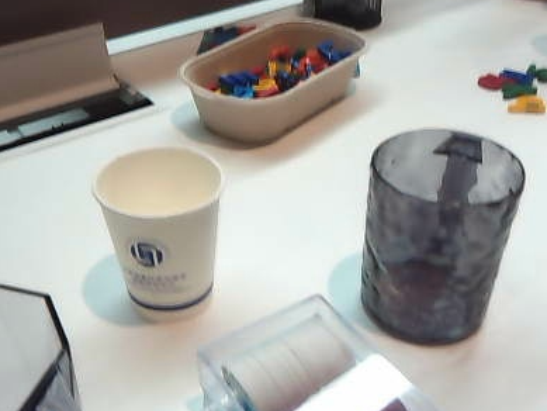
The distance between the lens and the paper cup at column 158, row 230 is 12.8 in.
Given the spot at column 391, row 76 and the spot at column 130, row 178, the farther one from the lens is the spot at column 391, row 76.
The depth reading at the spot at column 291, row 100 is 21.0 in.
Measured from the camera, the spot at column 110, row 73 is 26.2 in away.
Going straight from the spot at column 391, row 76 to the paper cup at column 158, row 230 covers 16.0 in.
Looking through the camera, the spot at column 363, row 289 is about 15.1 in away.
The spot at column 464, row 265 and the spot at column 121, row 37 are 19.8 in apart.
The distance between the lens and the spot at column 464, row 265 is 13.0 in.
